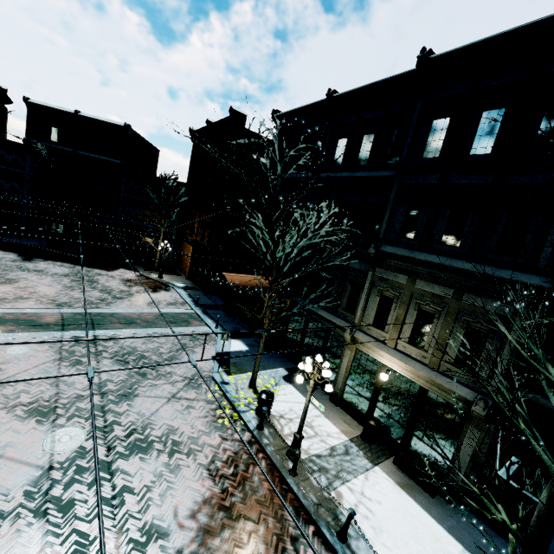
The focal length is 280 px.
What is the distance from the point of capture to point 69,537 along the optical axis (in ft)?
19.4

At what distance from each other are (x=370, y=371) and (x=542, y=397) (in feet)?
17.1

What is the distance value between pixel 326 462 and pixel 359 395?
339 centimetres

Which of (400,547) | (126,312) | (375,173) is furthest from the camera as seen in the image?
(126,312)

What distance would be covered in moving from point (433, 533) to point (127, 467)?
28.5 ft

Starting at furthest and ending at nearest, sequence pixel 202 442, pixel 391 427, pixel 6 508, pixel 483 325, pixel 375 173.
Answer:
pixel 375 173, pixel 391 427, pixel 202 442, pixel 483 325, pixel 6 508

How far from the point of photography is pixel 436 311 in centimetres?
955

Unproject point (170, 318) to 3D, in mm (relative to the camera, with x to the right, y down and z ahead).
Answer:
(-7043, 2766, 18250)

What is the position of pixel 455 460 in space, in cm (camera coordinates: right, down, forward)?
(563, 579, 872)

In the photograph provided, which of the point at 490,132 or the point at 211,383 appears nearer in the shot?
the point at 490,132

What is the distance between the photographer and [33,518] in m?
6.12

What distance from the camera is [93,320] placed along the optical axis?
15.7 meters

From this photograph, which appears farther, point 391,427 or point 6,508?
point 391,427

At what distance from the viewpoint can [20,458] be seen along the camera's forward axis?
24.0ft

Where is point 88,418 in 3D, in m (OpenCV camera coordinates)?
(-6.15, 4.62, 9.05)

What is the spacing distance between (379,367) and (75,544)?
33.3ft

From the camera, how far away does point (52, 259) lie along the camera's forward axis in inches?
1006

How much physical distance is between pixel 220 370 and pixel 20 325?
10.1 meters

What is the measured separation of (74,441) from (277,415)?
6652 millimetres

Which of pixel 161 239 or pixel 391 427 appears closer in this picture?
pixel 391 427

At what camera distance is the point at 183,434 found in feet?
30.5

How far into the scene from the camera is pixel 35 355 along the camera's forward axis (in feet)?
37.9

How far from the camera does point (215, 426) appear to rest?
32.6 ft
